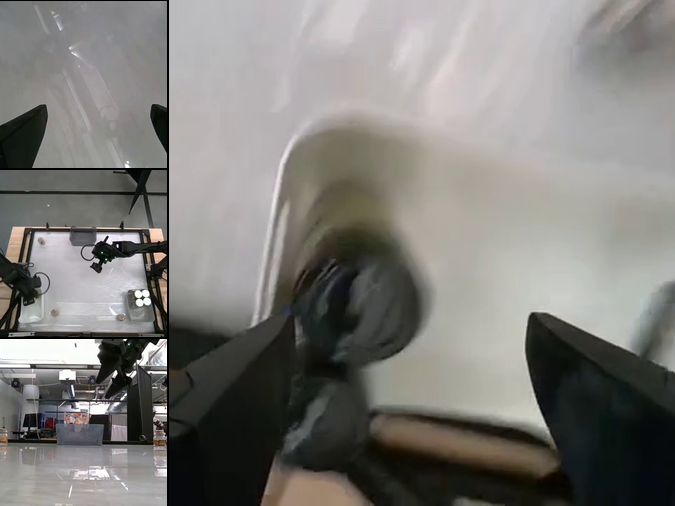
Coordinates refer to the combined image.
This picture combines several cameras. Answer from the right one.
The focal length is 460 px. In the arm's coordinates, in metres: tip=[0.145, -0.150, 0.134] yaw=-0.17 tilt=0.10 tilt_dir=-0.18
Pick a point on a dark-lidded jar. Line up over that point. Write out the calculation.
Dark-lidded jar: pixel (357, 304)
Going straight down, the gripper lands at: (365, 199)
Gap right in the image ≈ -0.009 m
Gap up in the image ≈ -0.032 m
Image right, in the arm's axes = (cos(yaw), sin(yaw)) = (cos(-0.17), sin(-0.17)) = (0.986, -0.169)
Image up, in the arm's axes = (-sin(yaw), cos(yaw)) = (0.169, 0.986)
Move = gap right × image right + gap up × image up = -0.009 × (0.986, -0.169) + (-0.032) × (0.169, 0.986) = (-0.014, -0.030) m
New position = tip + move = (0.145, -0.150) + (-0.014, -0.030) = (0.131, -0.180) m
Distance to move = √((-0.014)² + (-0.030)²) = 0.033 m
Lined up already (within 0.02 m)? 0.033 ≥ 0.02, so no
